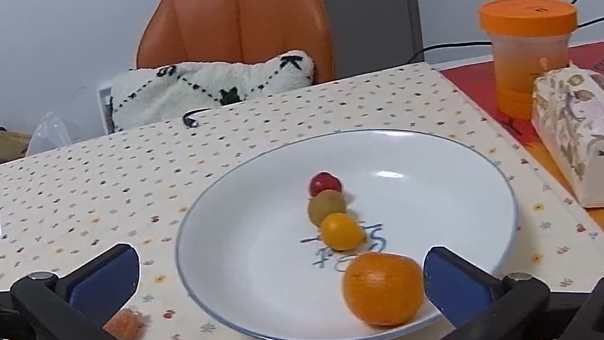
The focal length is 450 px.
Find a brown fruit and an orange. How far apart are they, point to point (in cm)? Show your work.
Brown fruit: at (331, 201), depth ~ 29.1 cm
Orange: at (341, 231), depth ~ 26.6 cm
Gap across the image ~ 1.6 cm
Depth gap = 29.1 - 26.6 = 2.5 cm
Distance = sqrt(gap across the image**2 + depth gap**2) = sqrt(1.6**2 + 2.5**2) = 3.0 cm
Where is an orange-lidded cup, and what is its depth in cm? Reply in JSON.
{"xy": [530, 31], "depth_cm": 34.5}
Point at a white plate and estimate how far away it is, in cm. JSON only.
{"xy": [251, 255], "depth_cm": 29.1}
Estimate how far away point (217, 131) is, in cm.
51.6
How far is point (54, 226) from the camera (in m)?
0.388
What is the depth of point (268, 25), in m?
0.960
